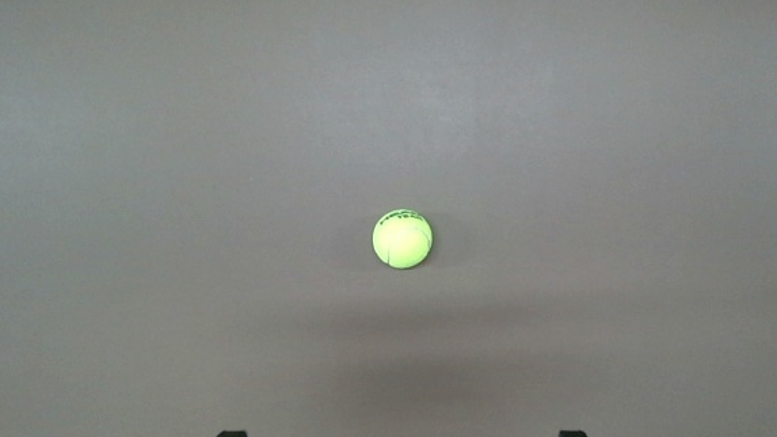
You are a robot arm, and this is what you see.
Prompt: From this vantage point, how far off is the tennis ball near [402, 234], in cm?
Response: 57.2 centimeters

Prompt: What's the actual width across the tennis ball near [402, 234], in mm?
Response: 65 millimeters

